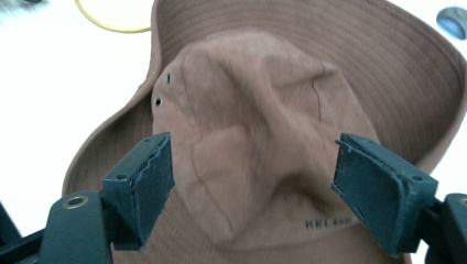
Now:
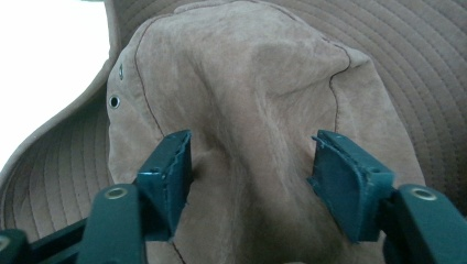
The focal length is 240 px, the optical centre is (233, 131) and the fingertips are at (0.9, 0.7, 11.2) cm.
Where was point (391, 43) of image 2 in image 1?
[357, 59]
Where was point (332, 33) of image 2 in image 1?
[313, 52]
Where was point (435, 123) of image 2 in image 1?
[392, 116]
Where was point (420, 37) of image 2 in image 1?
[376, 55]
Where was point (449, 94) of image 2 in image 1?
[400, 94]
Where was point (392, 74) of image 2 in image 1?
[359, 81]
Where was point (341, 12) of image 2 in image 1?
[319, 38]
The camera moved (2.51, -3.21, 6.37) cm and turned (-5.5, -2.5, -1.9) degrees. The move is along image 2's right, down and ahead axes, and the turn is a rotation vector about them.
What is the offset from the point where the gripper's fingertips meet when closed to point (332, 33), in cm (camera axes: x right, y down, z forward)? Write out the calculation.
Match in image 1: (313, 52)
Lens distortion: small
Without the rotation = (313, 52) rotated by (5.5, 2.5, 1.9) degrees = (331, 27)
Shift in y = 27 - 33 = -6 px, too small to triangulate
Depth by eye ≈ 22.7 cm
Right of the camera = (x - centre x) * depth / focal length = (332 - 233) * 22.7 / 240 = 9.4 cm
Down from the camera = (y - centre y) * depth / focal length = (33 - 131) * 22.7 / 240 = -9.3 cm
Offset = (right, down, depth) - fingertips = (9.4, -9.3, 22.7) - (0.9, 0.7, 11.2) = (8.5, -10.0, 11.5) cm
Is that point where the fingertips would close? no
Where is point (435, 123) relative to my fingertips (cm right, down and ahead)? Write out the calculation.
Match in image 1: (392, 116)
Lens distortion: small
Without the rotation = (392, 116) rotated by (5.5, 2.5, 1.9) degrees = (410, 98)
Shift in x = 410 - 435 = -25 px
Pixels from centre = 410 - 233 = 177 px
Depth = (focal length * move right - pixels from centre * move ahead) / shift = (240 * 2.51 - 177 * 6.37) / (-25) = (602.4 - 1127.49) / (-25) = -525.09 / (-25) = 21.0 cm
Right of the camera ≈ 17.9 cm
Down from the camera ≈ -0.7 cm
Offset = (right, down, depth) - fingertips = (17.9, -0.7, 21.0) - (0.9, 0.7, 11.2) = (17.0, -1.4, 9.8) cm
Is that point where the fingertips would close? no
